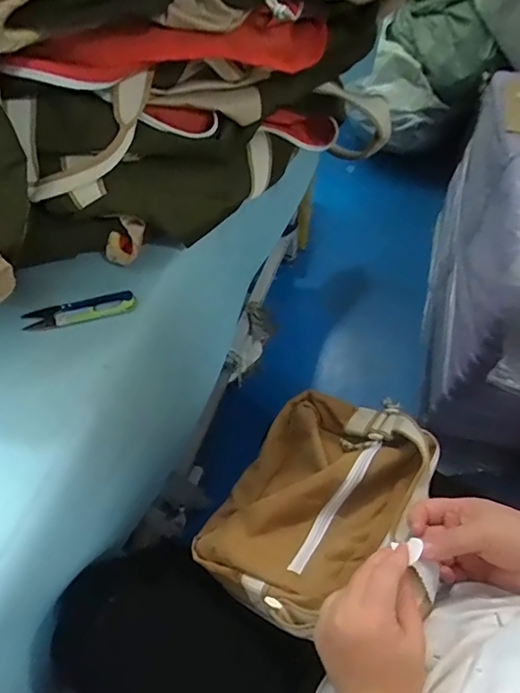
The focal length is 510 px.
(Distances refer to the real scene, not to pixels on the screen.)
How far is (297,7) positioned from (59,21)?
0.737 feet

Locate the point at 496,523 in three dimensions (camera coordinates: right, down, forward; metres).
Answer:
(0.191, 0.143, 0.409)

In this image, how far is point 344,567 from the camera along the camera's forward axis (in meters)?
0.512

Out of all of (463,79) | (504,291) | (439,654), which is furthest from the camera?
(463,79)

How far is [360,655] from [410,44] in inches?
59.45

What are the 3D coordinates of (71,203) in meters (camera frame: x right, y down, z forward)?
(-0.187, -0.142, 0.501)

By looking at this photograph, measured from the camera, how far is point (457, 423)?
1057 mm

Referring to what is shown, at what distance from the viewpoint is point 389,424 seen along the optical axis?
23.10 inches

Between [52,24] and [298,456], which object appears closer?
[52,24]

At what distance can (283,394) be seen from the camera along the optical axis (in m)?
1.416

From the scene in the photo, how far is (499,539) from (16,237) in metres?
0.514

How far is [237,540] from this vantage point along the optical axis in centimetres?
54.4

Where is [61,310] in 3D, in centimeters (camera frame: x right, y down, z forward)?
(-20.7, -3.8, 52.7)

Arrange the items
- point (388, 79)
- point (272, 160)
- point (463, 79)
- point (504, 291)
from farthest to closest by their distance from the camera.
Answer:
point (388, 79) > point (463, 79) > point (504, 291) > point (272, 160)

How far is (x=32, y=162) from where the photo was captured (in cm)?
50.8

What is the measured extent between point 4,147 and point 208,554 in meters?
0.452

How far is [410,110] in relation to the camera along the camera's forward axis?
135.8 cm

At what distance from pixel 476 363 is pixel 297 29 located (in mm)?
653

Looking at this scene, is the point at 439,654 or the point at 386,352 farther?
the point at 386,352

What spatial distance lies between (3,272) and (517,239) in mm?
733

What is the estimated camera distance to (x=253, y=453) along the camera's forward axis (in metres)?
1.260

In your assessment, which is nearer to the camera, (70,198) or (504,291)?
(70,198)

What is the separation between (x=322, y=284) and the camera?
144.1 centimetres
